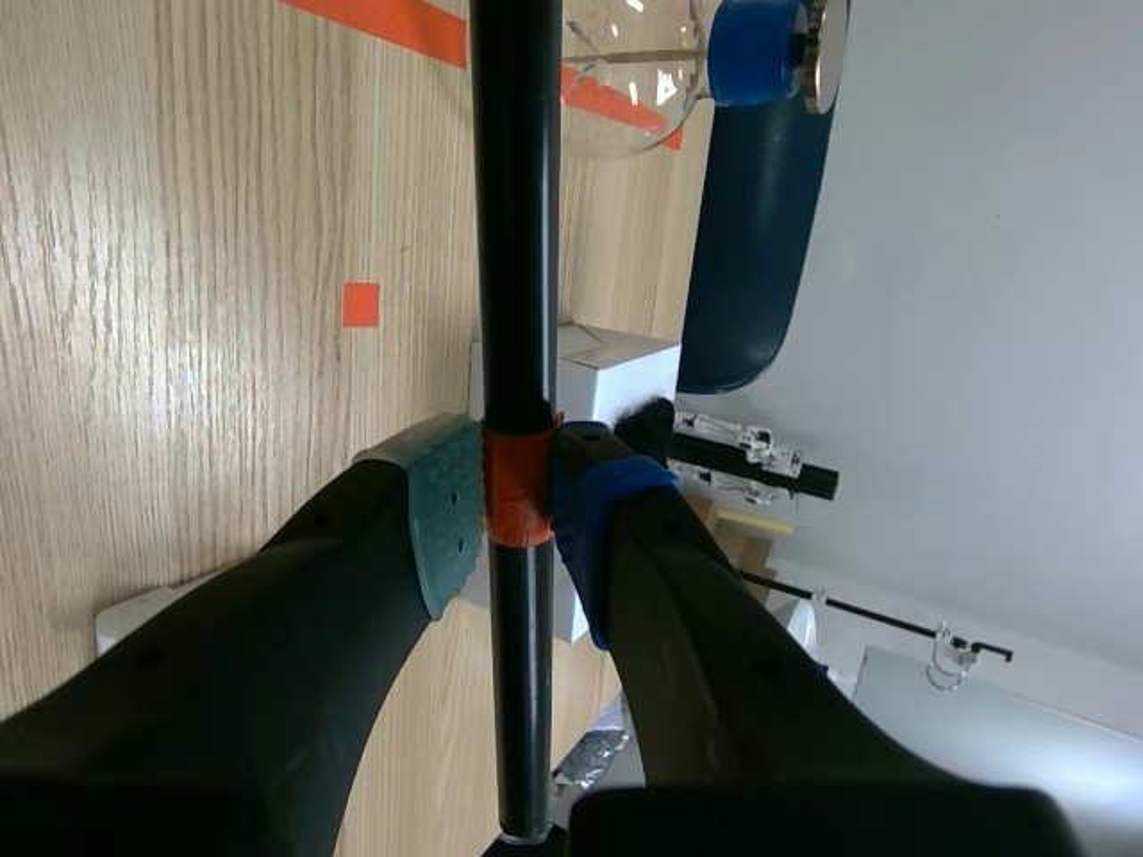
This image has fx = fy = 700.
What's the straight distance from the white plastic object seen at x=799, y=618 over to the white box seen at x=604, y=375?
197.0 cm
